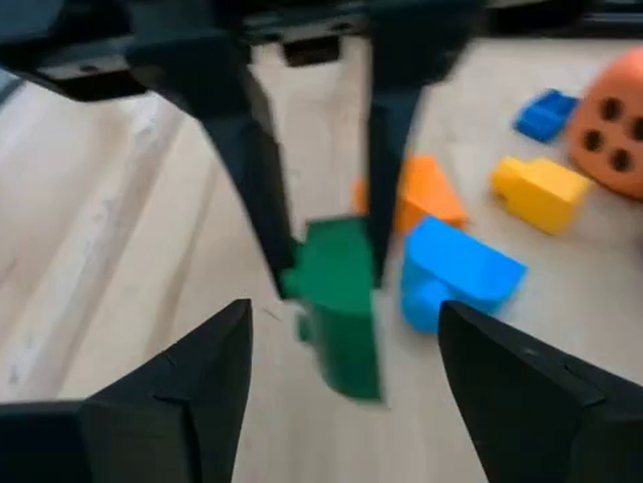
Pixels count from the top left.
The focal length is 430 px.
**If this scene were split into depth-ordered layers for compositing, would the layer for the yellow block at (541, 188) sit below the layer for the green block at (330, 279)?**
Yes

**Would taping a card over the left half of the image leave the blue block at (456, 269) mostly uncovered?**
Yes

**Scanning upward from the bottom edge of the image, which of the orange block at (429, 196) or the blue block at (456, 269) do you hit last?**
The orange block

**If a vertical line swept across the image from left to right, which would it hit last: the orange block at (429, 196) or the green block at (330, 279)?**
The orange block

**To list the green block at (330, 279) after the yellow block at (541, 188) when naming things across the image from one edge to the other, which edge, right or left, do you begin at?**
Right

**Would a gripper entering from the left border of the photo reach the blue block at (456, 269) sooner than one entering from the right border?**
No

